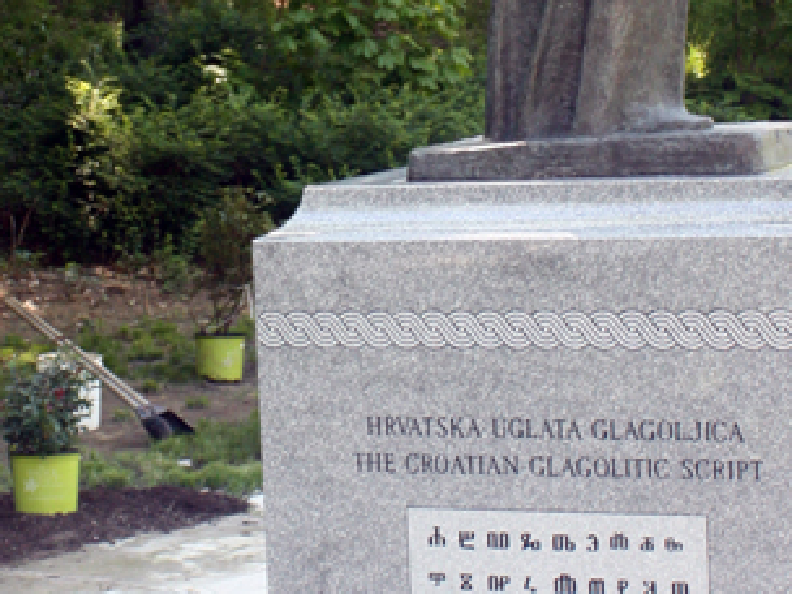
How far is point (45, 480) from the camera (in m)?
7.19
